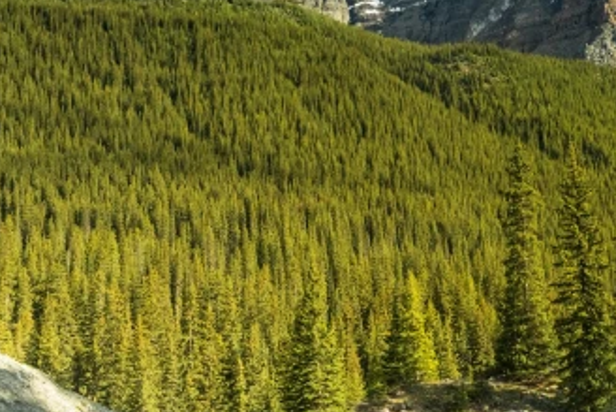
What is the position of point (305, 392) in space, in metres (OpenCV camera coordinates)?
(0.15, 11.18, 47.52)

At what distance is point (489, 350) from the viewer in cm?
5552

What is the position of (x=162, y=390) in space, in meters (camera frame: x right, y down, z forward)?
(-10.63, 14.07, 62.57)

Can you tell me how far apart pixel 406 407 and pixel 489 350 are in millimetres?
11273

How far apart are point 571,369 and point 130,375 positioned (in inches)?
1332

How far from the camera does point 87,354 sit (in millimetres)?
70674

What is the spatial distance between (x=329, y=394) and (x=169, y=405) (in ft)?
58.4

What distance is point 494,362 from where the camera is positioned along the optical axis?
51.1 m

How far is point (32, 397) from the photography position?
1622cm

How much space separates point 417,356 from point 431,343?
4.92 m

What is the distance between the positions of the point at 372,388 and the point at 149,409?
15616 millimetres

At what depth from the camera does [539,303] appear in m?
49.8

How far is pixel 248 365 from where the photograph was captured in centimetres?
6278

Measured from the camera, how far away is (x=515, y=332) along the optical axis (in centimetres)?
5016

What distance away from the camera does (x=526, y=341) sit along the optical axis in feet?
163

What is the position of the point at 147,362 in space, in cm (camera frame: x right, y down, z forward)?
(-1174, 1186, 6247)

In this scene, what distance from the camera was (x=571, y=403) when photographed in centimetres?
4234
